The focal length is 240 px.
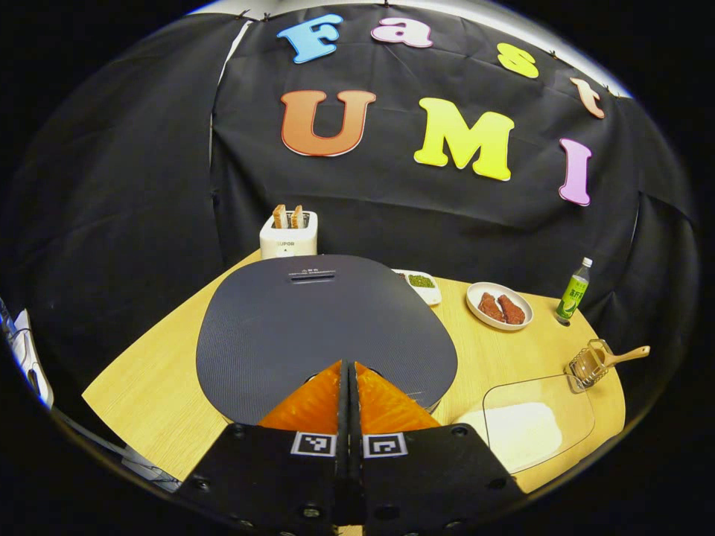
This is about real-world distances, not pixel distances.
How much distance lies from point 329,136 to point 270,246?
448mm

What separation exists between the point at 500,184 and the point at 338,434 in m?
0.835

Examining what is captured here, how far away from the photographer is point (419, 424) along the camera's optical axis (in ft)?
0.250

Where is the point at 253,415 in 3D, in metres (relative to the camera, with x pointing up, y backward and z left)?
(-0.101, -0.107, 0.063)

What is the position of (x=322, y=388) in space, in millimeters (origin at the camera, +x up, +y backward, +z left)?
(-73, -112, 19)

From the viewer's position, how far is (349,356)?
162 mm

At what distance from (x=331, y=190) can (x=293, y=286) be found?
0.558 meters

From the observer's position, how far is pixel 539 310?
1.631 ft

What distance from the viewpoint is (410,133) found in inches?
23.67

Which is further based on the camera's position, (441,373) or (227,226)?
(227,226)

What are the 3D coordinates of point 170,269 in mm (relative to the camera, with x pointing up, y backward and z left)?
(-6, -667, 676)

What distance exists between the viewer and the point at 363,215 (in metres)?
0.733

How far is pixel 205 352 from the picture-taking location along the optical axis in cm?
14.1

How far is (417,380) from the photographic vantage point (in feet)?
0.481

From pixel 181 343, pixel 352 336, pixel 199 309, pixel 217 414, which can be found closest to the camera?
pixel 352 336

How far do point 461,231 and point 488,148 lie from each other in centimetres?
33.9

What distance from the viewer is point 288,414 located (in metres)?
0.084

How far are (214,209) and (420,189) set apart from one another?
744 millimetres

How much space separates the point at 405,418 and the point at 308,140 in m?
0.782

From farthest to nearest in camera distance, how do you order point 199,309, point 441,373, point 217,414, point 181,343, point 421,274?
1. point 421,274
2. point 199,309
3. point 181,343
4. point 217,414
5. point 441,373

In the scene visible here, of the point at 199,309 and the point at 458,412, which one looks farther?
the point at 199,309

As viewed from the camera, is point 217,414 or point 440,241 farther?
point 440,241

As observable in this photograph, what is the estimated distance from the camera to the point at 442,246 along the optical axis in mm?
759
